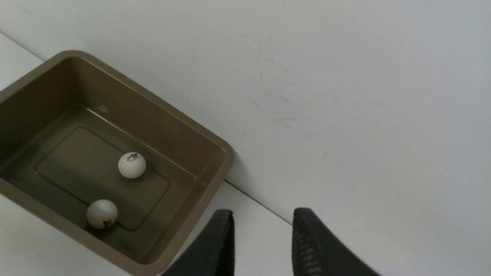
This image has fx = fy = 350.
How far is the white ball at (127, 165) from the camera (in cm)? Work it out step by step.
True size ≈ 3.9 cm
Endpoints: (118, 165), (145, 165)
Size in the image = 145 - 118 = 27 px
Distance from the camera = focal length * true size / size in the image = 350 * 3.9 / 27 = 50.6 cm
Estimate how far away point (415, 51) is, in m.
0.32
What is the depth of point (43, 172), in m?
0.50
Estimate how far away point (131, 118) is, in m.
0.55
